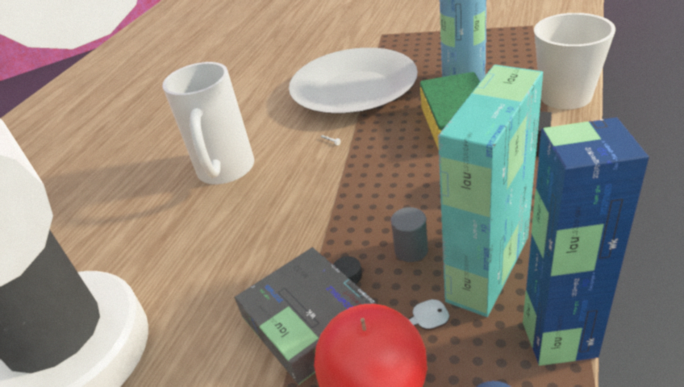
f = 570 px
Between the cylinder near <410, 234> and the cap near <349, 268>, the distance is 6.0 cm.
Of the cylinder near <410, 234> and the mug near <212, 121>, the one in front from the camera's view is the cylinder.
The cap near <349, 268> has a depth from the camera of 48.3 cm.
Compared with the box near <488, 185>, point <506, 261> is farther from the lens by 9.0 cm.
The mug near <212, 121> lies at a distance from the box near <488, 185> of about 32.1 cm.
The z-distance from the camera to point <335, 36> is 87.5 cm.
